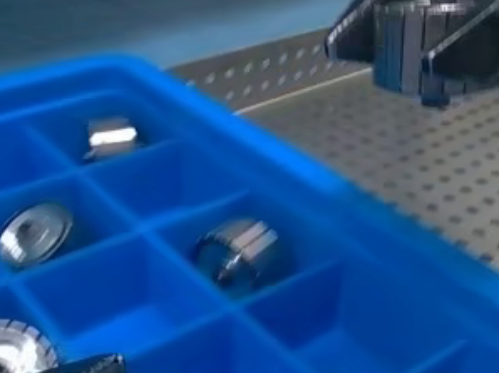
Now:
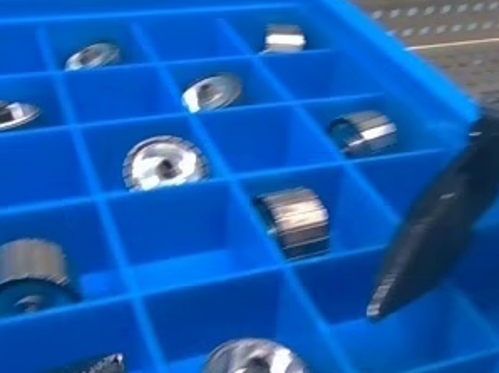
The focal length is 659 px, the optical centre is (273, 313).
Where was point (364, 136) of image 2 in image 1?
[240, 254]
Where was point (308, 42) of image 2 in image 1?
[141, 136]
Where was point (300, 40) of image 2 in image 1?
[131, 135]
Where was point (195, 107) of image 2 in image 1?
[17, 257]
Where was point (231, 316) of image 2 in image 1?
out of view
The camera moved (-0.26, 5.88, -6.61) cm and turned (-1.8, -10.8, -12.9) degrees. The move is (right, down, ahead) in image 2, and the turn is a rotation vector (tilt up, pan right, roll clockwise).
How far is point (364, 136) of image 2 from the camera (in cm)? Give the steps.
Match in image 1: (240, 254)
Lens distortion: small
Corrected for the turn = (240, 254) rotated by (1.8, 10.8, 12.9) degrees = (381, 241)
Parallax in y = 241 − 136 = 105 px
Pixels from centre = 241 − 313 = -72 px
Depth = (focal length × move down − pixels from centre × move ahead) / parallax = (659 × 5.88 − (-72) × (-6.61)) / 105 = (3874.92 − 475.92) / 105 = 3399 / 105 = 32.4 cm
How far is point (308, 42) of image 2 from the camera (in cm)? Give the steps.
Match in image 1: (141, 136)
Lens distortion: small
Corrected for the turn = (141, 136) rotated by (1.8, 10.8, 12.9) degrees = (310, 105)
Parallax in y = 105 − 42 = 63 px
Pixels from centre = 105 − 313 = -208 px
Depth = (focal length × move down − pixels from centre × move ahead) / parallax = (659 × 5.88 − (-208) × (-6.61)) / 63 = (3874.92 − 1374.88) / 63 = 2500.04 / 63 = 39.7 cm
